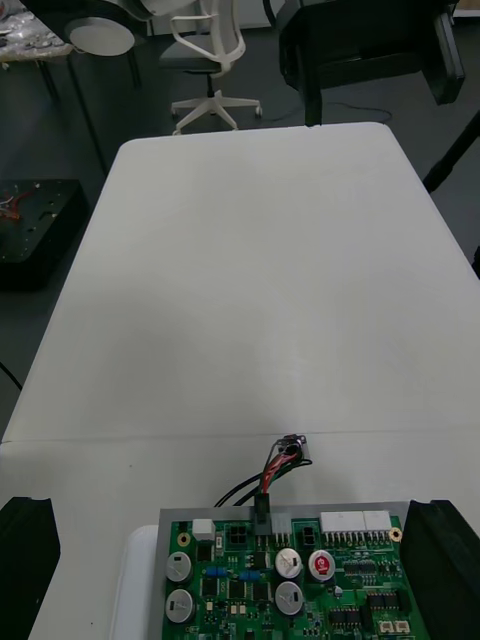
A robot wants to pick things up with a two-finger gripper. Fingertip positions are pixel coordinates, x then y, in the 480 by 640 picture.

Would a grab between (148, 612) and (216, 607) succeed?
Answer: Yes

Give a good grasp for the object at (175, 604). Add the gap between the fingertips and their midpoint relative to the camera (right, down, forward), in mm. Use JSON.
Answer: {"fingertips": [[158, 600], [206, 617]], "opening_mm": 35, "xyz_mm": [-36, 195, 264]}

